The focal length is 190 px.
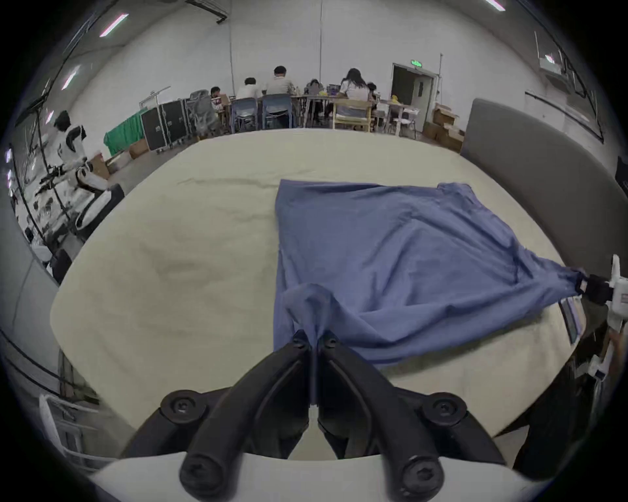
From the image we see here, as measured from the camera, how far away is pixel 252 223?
37.0 centimetres

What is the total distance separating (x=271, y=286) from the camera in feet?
0.888

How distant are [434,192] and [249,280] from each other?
52.6 centimetres

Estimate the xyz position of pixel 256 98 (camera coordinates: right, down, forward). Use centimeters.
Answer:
(-95.6, -254.3, 228.7)

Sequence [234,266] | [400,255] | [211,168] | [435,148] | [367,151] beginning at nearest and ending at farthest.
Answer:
1. [400,255]
2. [234,266]
3. [211,168]
4. [367,151]
5. [435,148]

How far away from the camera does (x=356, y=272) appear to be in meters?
0.233

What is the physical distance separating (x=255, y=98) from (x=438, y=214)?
3.324m

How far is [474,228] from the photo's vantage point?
308mm

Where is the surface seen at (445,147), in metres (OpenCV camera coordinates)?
(3.573, -2.853, 3.725)

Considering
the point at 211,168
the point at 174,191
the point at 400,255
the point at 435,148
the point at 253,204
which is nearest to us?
the point at 400,255

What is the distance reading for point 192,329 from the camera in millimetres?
217

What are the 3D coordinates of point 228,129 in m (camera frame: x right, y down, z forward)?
(-1.835, -2.609, 3.144)

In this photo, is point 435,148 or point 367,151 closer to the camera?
point 367,151

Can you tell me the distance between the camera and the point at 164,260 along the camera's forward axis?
29.6 cm

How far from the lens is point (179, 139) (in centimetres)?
366.6

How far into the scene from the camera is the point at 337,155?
0.668 m

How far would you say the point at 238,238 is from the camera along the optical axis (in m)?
0.340

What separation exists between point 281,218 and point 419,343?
0.313m

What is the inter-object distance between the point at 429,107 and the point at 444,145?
1845 mm

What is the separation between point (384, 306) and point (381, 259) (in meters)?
0.065

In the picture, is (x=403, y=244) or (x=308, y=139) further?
(x=308, y=139)

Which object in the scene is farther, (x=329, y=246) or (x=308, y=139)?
(x=308, y=139)

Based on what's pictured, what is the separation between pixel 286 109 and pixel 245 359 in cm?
316.1
